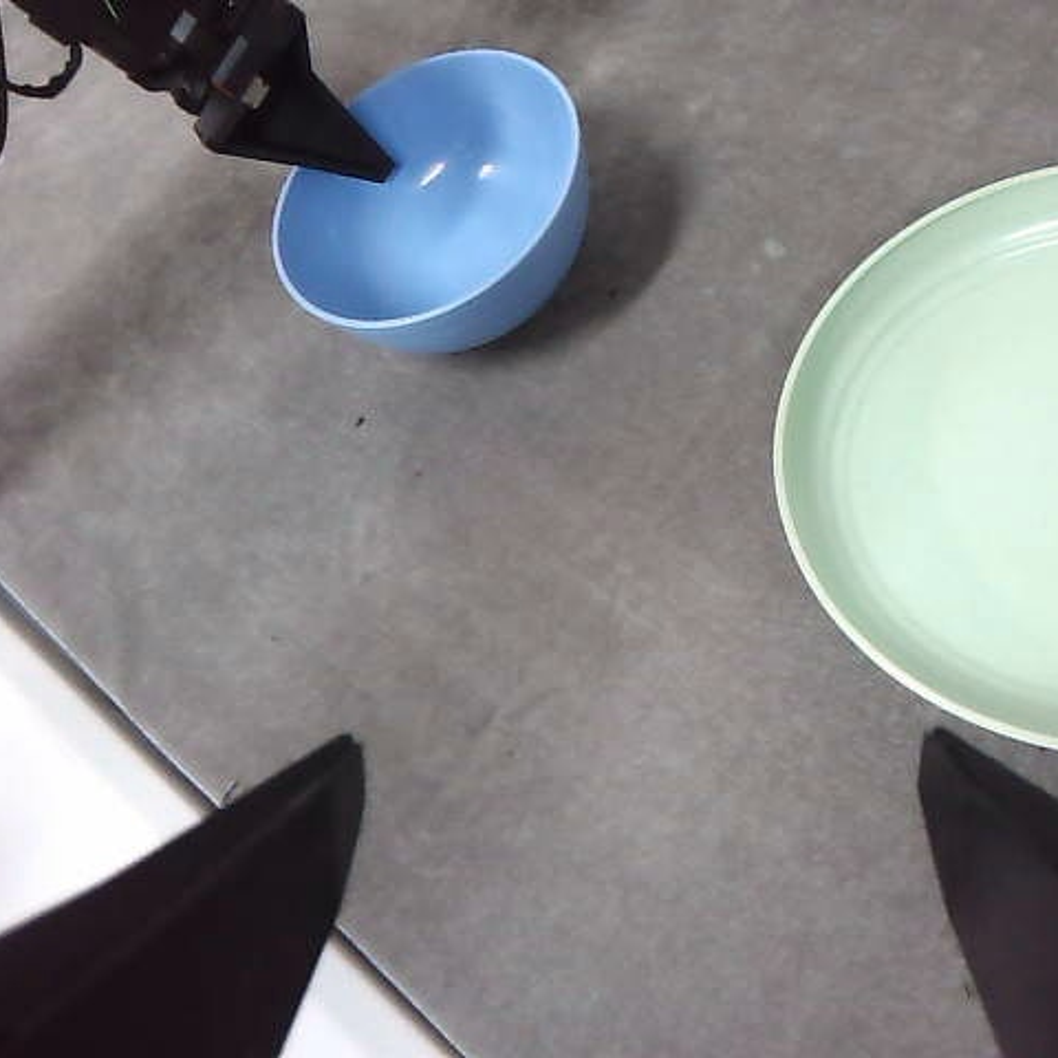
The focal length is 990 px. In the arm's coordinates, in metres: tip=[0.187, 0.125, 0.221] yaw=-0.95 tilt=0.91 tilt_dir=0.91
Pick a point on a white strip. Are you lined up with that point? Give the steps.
White strip: pixel (29, 772)
Where the gripper would land if lowered straight down: (879, 933)
Offset right in the picture: about -0.338 m
Offset up in the picture: about 0.069 m
Picture right, in the arm's axes = (cos(yaw), sin(yaw)) = (cos(-0.95), sin(-0.95)) = (0.582, -0.813)
Picture up, in the arm's axes = (-sin(yaw), cos(yaw)) = (0.813, 0.582)
Move = offset right * picture right + offset up * picture up = -0.338 * (0.582, -0.813) + 0.069 * (0.813, 0.582) = (-0.141, 0.315) m
Goal = tip + move = (0.187, 0.125) + (-0.141, 0.315) = (0.046, 0.440) m
Distance to move = sqrt((-0.141)^2 + 0.315^2) = 0.345 m
Lined up (within 0.02 m)? 0.345 >= 0.02, so no
